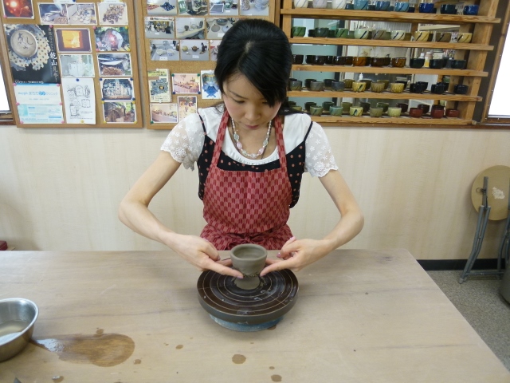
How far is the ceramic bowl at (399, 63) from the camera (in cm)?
182.0
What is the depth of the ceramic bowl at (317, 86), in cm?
187.3
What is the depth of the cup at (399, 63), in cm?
182.0
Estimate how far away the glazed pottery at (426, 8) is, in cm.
180.2
